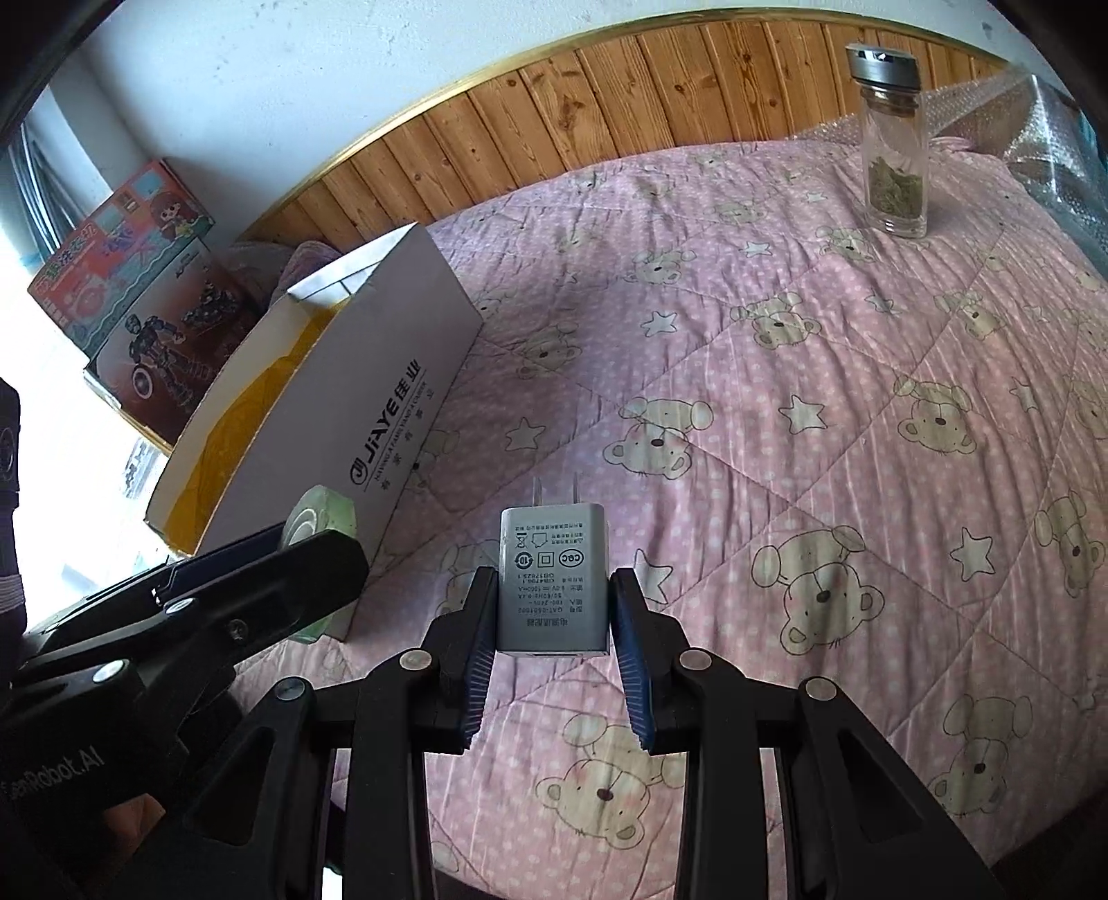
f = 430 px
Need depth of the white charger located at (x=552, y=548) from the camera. 11.5 cm
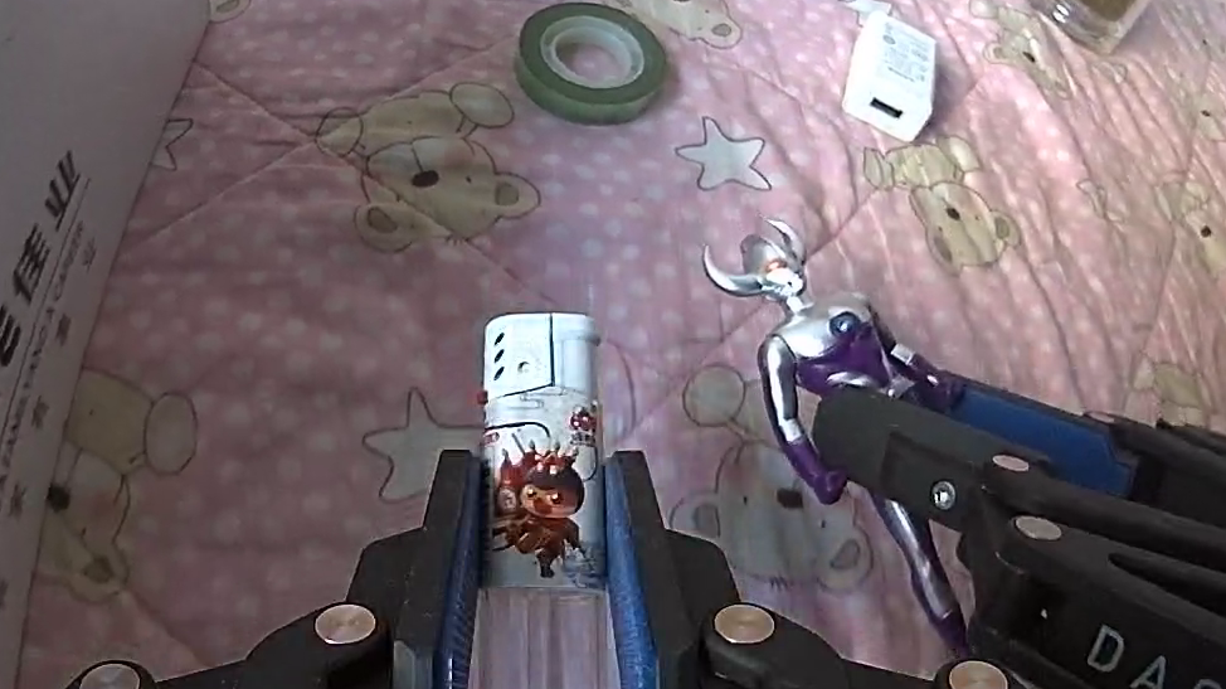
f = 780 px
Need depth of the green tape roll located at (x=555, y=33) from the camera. 24.2 cm
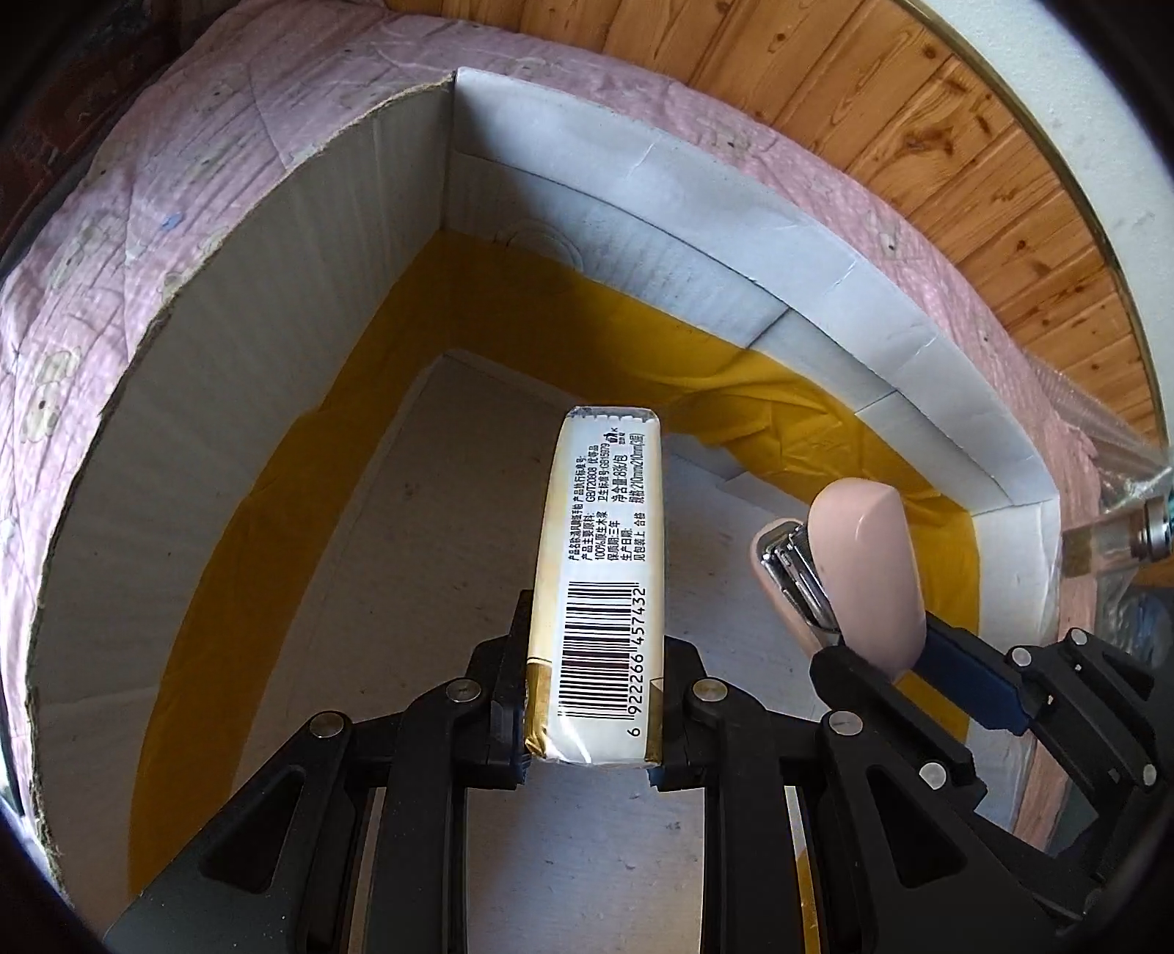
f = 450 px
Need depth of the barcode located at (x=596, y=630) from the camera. 7.5 cm
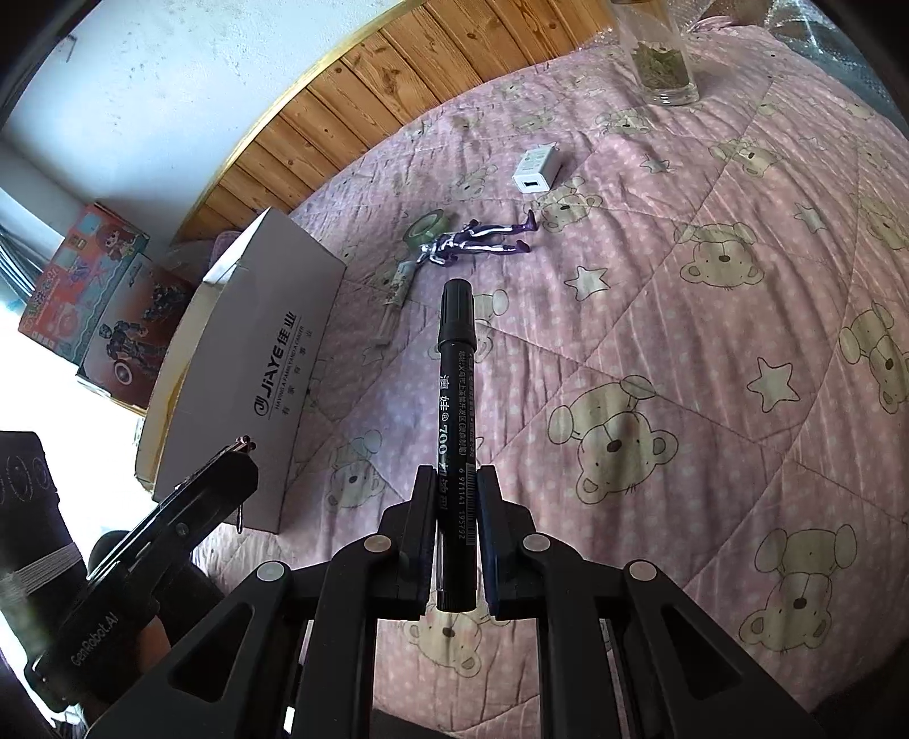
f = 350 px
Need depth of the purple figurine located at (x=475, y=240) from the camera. 26.3 cm
